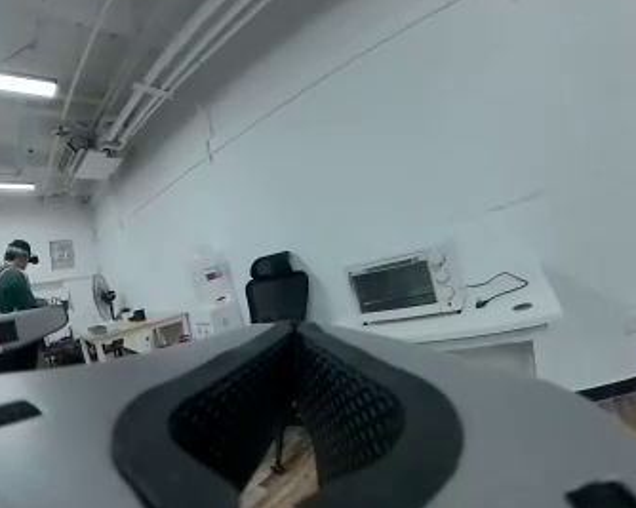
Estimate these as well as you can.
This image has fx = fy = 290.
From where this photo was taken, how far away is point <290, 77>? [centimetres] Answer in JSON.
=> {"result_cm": 169.7}
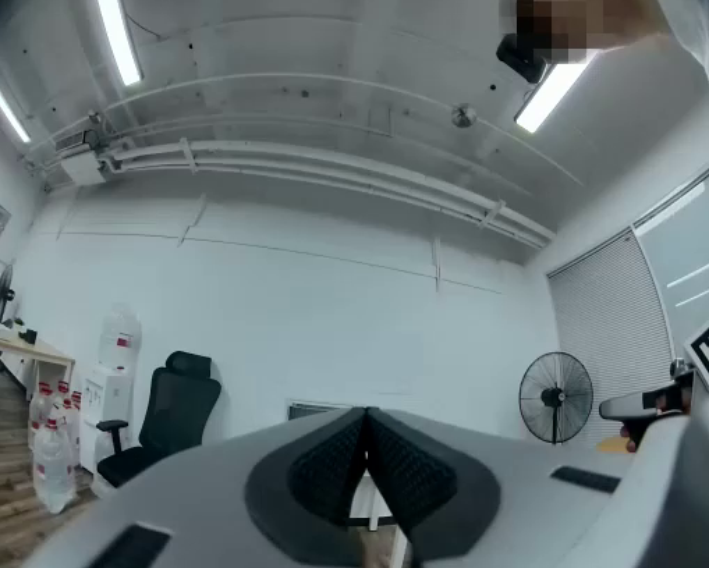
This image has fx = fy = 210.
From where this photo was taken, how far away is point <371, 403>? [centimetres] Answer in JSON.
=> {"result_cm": 135.2}
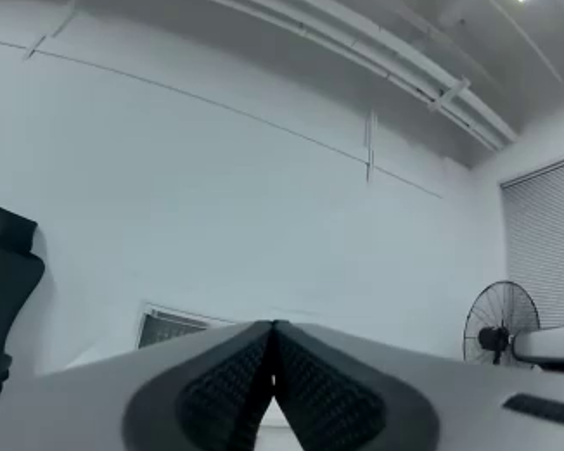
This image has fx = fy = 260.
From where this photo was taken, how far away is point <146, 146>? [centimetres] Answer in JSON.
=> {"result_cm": 123.1}
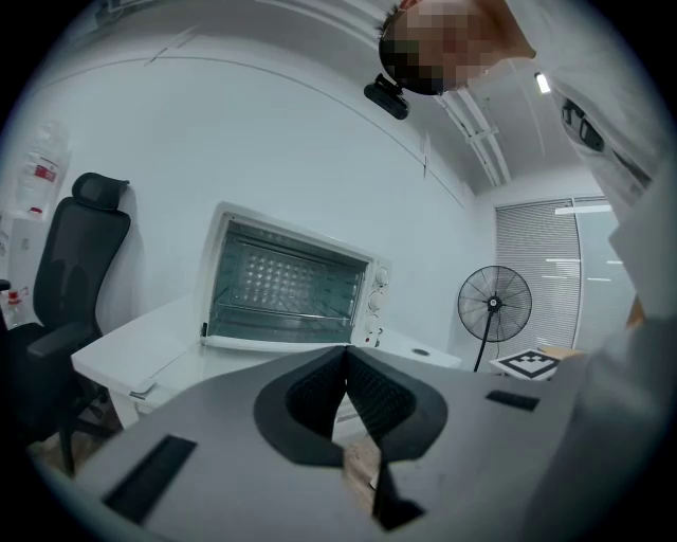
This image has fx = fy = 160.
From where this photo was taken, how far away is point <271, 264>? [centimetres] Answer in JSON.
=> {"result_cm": 48.5}
